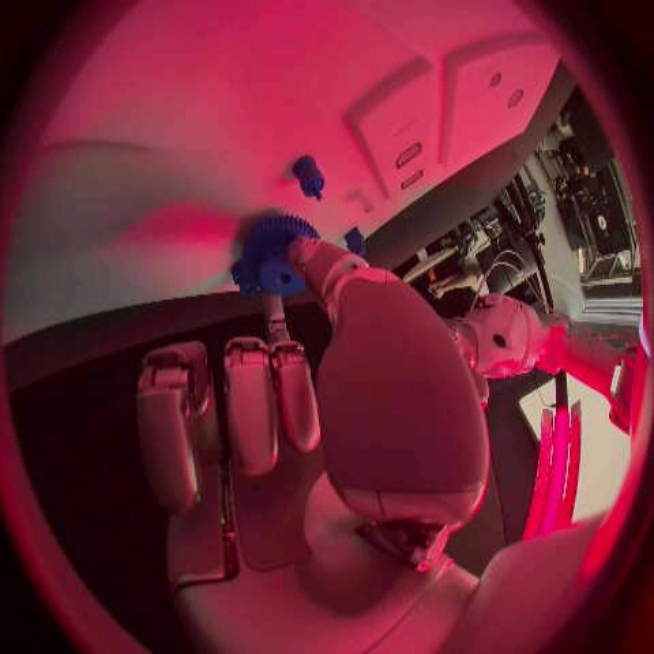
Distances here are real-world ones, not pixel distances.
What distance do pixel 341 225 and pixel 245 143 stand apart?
5.10 inches

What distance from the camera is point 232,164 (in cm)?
6.8

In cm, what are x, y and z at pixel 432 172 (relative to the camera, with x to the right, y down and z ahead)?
(11.2, -12.6, 14.1)

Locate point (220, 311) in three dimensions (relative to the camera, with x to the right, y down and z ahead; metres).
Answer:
(-0.133, -0.016, 0.217)

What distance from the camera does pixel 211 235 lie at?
9.9 centimetres

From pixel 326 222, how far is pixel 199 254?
111mm

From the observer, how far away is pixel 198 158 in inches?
2.16

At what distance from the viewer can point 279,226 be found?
0.114m

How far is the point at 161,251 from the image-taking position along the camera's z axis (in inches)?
3.19

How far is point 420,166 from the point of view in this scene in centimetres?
12.3

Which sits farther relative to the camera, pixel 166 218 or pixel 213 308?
pixel 213 308

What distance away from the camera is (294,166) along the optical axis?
8.9 centimetres

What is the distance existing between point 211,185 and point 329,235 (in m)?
0.130

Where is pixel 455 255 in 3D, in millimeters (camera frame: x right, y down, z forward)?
(1117, -478, 1245)

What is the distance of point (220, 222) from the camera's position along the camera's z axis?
95mm

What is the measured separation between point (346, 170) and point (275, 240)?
2.50 inches

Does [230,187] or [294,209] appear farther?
[294,209]

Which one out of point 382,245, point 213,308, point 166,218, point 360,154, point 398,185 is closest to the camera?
point 166,218

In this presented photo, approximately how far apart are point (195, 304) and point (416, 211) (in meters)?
0.308

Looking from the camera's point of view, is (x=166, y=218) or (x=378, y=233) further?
(x=378, y=233)

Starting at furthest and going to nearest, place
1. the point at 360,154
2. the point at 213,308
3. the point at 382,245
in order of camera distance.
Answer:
the point at 382,245
the point at 213,308
the point at 360,154

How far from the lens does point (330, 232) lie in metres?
0.180

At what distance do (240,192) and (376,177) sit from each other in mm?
107
